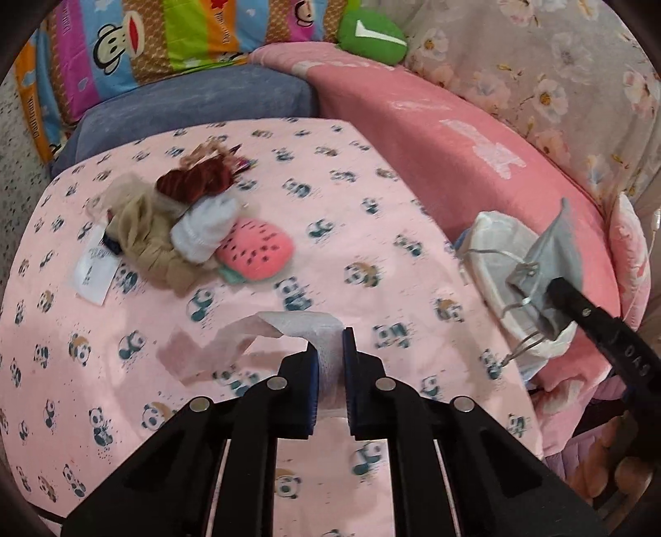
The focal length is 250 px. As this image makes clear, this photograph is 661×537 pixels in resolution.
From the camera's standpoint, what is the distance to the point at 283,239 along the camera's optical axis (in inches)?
8.53

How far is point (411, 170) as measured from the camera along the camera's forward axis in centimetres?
52.8

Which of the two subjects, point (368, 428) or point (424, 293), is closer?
point (368, 428)

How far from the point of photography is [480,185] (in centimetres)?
41.8

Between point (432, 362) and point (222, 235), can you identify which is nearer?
point (222, 235)

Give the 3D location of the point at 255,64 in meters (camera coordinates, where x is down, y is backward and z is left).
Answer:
(-0.797, -0.726, 0.295)

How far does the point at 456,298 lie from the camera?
0.846ft

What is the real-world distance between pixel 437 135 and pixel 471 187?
13.1 cm

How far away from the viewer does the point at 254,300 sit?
215 mm

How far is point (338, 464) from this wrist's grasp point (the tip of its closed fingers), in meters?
0.12

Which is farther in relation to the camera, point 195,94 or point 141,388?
point 195,94

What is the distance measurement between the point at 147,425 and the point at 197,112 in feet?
2.07

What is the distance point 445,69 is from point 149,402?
139.3cm

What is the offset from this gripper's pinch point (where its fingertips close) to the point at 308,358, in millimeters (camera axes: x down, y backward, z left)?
(0, 37, 9)

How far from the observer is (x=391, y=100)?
50.1cm

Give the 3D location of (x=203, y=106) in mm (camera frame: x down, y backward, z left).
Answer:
(-398, -476, 314)

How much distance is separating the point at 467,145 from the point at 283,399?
1.843 feet

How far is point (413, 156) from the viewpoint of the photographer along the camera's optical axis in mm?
506

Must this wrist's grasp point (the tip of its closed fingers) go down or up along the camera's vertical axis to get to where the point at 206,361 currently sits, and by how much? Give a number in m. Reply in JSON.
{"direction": "down", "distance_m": 0.040}

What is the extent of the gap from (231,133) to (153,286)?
0.971ft

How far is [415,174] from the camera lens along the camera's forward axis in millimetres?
523

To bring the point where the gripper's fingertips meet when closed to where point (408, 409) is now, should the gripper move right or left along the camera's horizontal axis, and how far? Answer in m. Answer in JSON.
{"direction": "right", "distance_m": 0.022}

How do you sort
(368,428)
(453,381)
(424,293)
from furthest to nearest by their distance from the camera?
1. (424,293)
2. (453,381)
3. (368,428)

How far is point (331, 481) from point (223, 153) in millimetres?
357

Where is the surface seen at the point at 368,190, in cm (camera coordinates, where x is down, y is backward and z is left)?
(-10.6, -33.4, -5.1)

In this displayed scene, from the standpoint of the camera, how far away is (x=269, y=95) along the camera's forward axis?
584mm

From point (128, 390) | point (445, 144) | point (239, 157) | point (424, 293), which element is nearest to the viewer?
point (128, 390)
